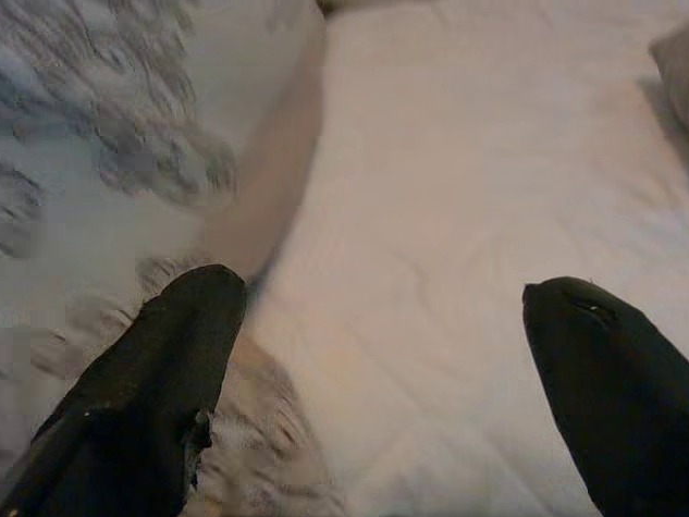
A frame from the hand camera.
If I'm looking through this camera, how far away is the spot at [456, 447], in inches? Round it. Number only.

11

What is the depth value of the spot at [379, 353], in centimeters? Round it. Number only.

34

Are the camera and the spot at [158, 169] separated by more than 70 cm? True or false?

False.

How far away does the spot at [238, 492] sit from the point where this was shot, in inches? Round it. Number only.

8

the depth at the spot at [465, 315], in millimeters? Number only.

347

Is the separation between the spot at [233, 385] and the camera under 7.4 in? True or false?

False.

